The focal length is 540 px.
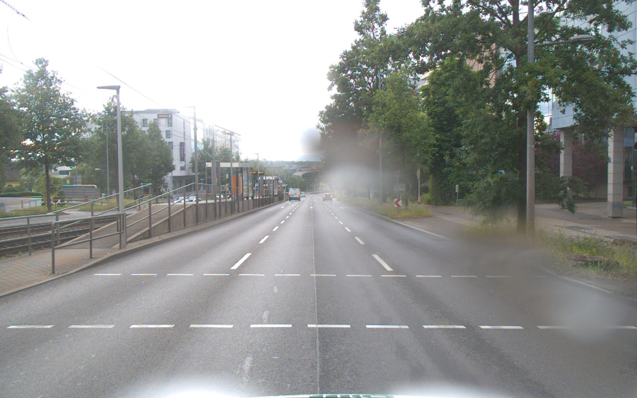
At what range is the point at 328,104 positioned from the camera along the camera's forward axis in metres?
49.8

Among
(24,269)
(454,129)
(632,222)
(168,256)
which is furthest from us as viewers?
(454,129)

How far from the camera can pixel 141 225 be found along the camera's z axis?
18103mm

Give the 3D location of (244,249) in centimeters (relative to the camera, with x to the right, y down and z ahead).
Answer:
(-223, 145, 1511)

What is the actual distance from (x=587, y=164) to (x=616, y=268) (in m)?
46.8

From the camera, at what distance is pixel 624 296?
8.46 m

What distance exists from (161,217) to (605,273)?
49.4ft

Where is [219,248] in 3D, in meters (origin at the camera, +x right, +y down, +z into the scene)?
(-3.00, 1.44, 15.40)

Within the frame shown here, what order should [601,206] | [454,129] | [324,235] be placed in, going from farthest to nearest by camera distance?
1. [454,129]
2. [601,206]
3. [324,235]

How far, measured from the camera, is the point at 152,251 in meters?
14.6

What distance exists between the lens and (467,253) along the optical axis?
14.8 meters

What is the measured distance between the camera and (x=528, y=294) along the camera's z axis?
27.9 feet

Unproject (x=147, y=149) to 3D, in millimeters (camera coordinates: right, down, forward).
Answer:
(-26181, -6608, 79495)

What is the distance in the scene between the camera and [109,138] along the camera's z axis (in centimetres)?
7033

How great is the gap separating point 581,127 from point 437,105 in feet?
114

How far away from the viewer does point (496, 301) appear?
790 cm

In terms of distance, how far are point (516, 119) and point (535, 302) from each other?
31.0ft

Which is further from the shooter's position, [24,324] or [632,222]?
[632,222]

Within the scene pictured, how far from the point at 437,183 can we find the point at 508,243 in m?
37.6

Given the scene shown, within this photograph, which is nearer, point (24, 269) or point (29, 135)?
point (24, 269)

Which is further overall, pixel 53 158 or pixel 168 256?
pixel 53 158

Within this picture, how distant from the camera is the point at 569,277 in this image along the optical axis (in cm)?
1039

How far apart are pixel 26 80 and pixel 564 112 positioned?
49986 mm
